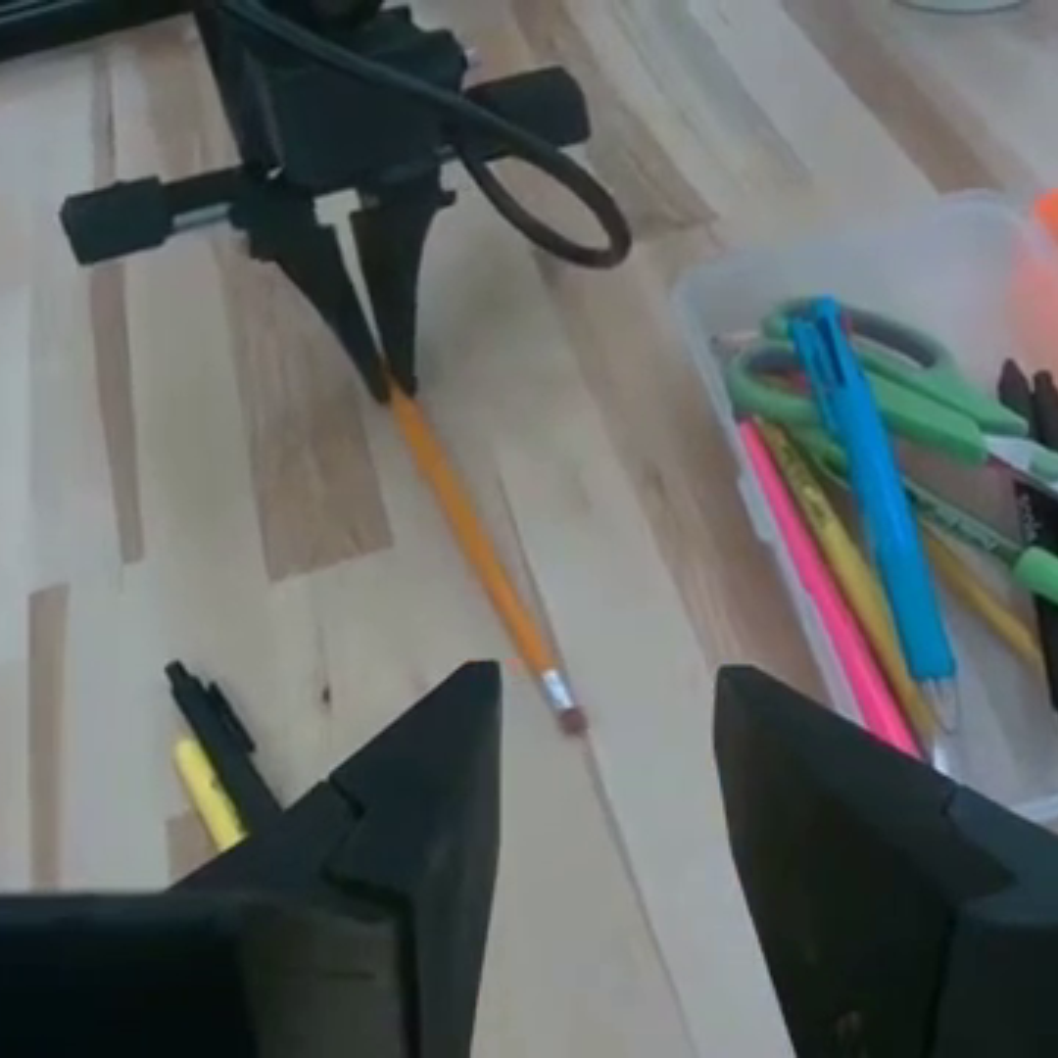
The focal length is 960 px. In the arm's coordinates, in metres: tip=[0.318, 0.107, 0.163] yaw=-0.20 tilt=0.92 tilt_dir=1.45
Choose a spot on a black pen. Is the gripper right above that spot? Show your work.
Black pen: pixel (1056, 621)
Spot straight below the gripper: (625, 954)
Gap right in the picture ≈ 0.129 m
Gap up in the picture ≈ 0.084 m
Picture right, in the arm's axes = (cos(yaw), sin(yaw)) = (cos(-0.20), sin(-0.20)) = (0.980, -0.199)
Picture up, in the arm's axes = (-sin(yaw), cos(yaw)) = (0.199, 0.980)
Move = gap right × picture right + gap up × picture up = 0.129 × (0.980, -0.199) + 0.084 × (0.199, 0.980) = (0.143, 0.057) m
New position = tip + move = (0.318, 0.107) + (0.143, 0.057) = (0.461, 0.164) m
Length of the move = √(0.143² + 0.057²) = 0.154 m
Lined up (within 0.02 m)? 0.154 ≥ 0.02, so no
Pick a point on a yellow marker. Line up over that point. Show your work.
Yellow marker: pixel (841, 548)
Spot straight below the gripper: (625, 954)
Gap right in the picture ≈ 0.075 m
Gap up in the picture ≈ 0.117 m
Picture right, in the arm's axes = (cos(yaw), sin(yaw)) = (cos(-0.20), sin(-0.20)) = (0.980, -0.199)
Picture up, in the arm's axes = (-sin(yaw), cos(yaw)) = (0.199, 0.980)
Move = gap right × picture right + gap up × picture up = 0.075 × (0.980, -0.199) + 0.117 × (0.199, 0.980) = (0.097, 0.100) m
New position = tip + move = (0.318, 0.107) + (0.097, 0.100) = (0.415, 0.207) m
Length of the move = √(0.097² + 0.100²) = 0.139 m
Lined up already (within 0.02 m)? 0.139 ≥ 0.02, so no
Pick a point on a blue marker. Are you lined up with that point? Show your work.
Blue marker: pixel (821, 339)
Spot straight below the gripper: (625, 954)
Gap right in the picture ≈ 0.073 m
Gap up in the picture ≈ 0.181 m
Picture right, in the arm's axes = (cos(yaw), sin(yaw)) = (cos(-0.20), sin(-0.20)) = (0.980, -0.199)
Picture up, in the arm's axes = (-sin(yaw), cos(yaw)) = (0.199, 0.980)
Move = gap right × picture right + gap up × picture up = 0.073 × (0.980, -0.199) + 0.181 × (0.199, 0.980) = (0.108, 0.163) m
New position = tip + move = (0.318, 0.107) + (0.108, 0.163) = (0.426, 0.270) m
Length of the move = √(0.108² + 0.163²) = 0.196 m
Lined up (within 0.02 m)? 0.196 ≥ 0.02, so no
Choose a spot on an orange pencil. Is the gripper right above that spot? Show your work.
Orange pencil: pixel (430, 456)
Spot straight below the gripper: (625, 954)
Gap right in the picture ≈ -0.064 m
Gap up in the picture ≈ 0.175 m
Picture right, in the arm's axes = (cos(yaw), sin(yaw)) = (cos(-0.20), sin(-0.20)) = (0.980, -0.199)
Picture up, in the arm's axes = (-sin(yaw), cos(yaw)) = (0.199, 0.980)
Move = gap right × picture right + gap up × picture up = -0.064 × (0.980, -0.199) + 0.175 × (0.199, 0.980) = (-0.028, 0.184) m
New position = tip + move = (0.318, 0.107) + (-0.028, 0.184) = (0.290, 0.291) m
Length of the move = √((-0.028)² + 0.184²) = 0.186 m
Lined up (within 0.02 m)? 0.186 ≥ 0.02, so no
